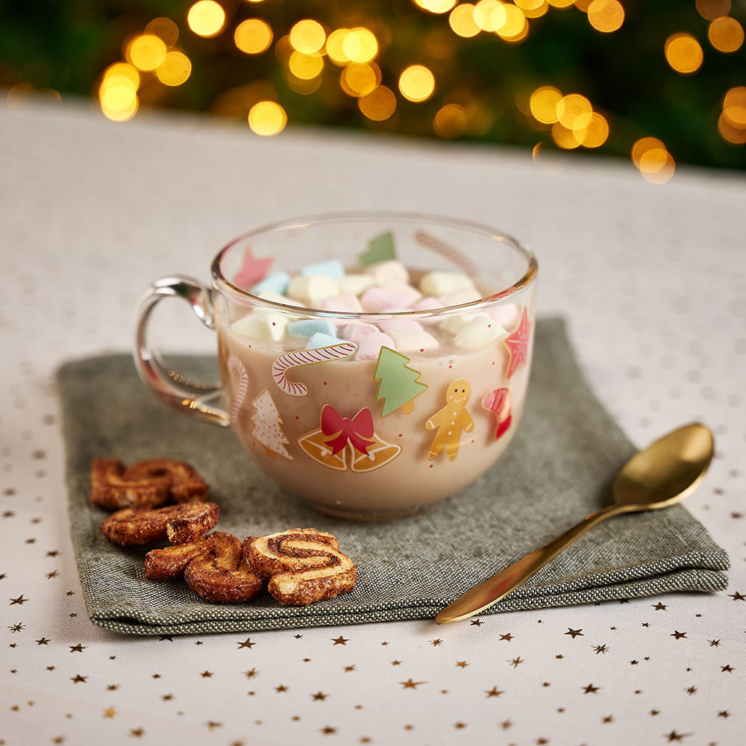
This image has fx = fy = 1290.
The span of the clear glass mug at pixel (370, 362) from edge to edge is 10 cm.
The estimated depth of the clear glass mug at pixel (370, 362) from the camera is 39 cm.
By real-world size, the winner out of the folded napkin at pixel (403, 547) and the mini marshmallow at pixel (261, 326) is the folded napkin.
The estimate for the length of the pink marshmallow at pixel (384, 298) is 2 cm.
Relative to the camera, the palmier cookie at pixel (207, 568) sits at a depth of 39 cm.
